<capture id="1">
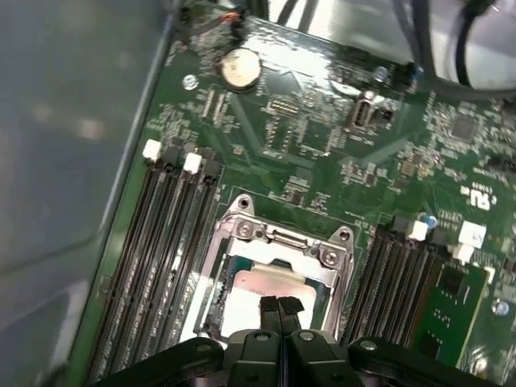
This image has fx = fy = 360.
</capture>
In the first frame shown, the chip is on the right.
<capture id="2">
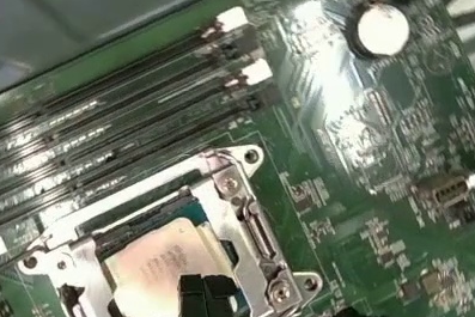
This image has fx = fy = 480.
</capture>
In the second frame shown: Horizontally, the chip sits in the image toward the left.
